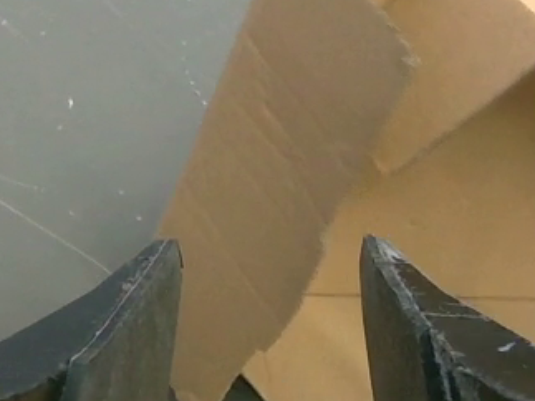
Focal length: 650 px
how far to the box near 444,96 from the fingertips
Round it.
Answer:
8 centimetres
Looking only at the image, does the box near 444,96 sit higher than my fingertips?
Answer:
yes
